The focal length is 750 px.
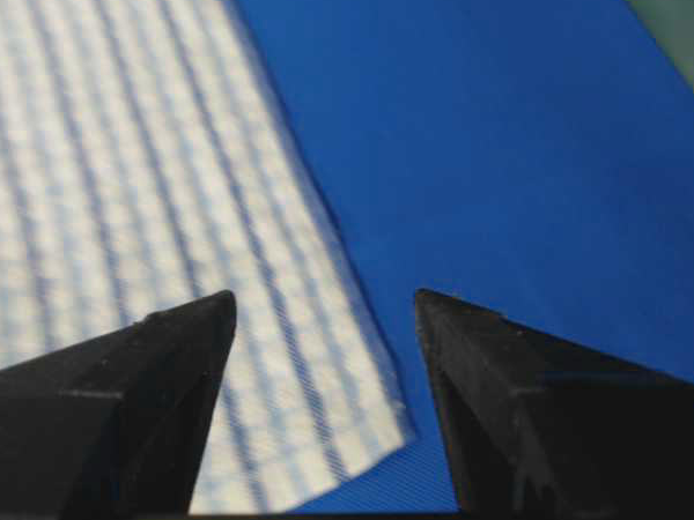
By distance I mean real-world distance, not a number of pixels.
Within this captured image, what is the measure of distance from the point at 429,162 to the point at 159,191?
10.9 centimetres

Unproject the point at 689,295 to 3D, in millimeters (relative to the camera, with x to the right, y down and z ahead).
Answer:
(130, 13, 287)

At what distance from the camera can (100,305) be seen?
0.27 m

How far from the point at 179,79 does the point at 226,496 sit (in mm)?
175

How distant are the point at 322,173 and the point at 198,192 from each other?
0.05m

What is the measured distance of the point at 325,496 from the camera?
243 millimetres

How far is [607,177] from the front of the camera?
0.31m

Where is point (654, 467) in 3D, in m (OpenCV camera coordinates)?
(0.030, 0.020, 0.074)

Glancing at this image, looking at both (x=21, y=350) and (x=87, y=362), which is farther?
(x=21, y=350)

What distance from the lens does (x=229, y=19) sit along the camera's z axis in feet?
1.11

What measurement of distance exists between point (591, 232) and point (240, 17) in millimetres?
179

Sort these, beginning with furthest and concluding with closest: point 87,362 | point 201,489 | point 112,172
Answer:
point 112,172 > point 201,489 > point 87,362

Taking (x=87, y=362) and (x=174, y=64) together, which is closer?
(x=87, y=362)

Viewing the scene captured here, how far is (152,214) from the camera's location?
0.29 metres

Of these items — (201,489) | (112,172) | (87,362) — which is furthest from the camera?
(112,172)

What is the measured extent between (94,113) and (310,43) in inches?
3.87

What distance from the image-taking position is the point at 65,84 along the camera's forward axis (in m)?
0.32

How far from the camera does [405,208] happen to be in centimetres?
29.7

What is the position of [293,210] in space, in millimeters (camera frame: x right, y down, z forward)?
(-21, -19, 293)

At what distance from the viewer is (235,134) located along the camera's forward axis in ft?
1.01

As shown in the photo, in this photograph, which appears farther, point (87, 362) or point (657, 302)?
point (657, 302)

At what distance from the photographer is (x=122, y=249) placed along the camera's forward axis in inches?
11.02

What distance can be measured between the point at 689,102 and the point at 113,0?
0.26 meters
